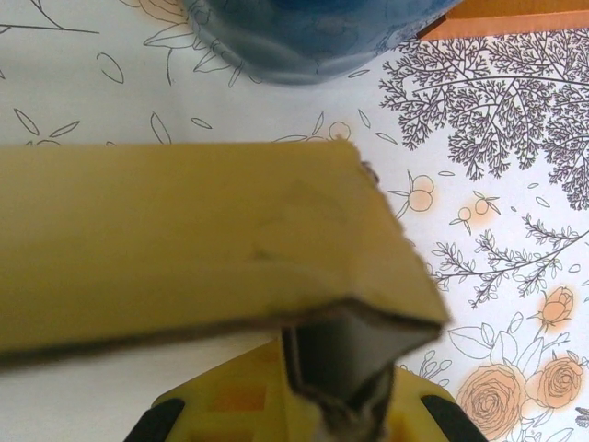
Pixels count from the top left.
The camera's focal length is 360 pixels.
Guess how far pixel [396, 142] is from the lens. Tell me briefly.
Somewhere near 14.2 cm.
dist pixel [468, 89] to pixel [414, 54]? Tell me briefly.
Roughly 2.8 cm in a straight line.
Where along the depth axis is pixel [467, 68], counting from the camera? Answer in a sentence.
The depth is 14.7 cm.
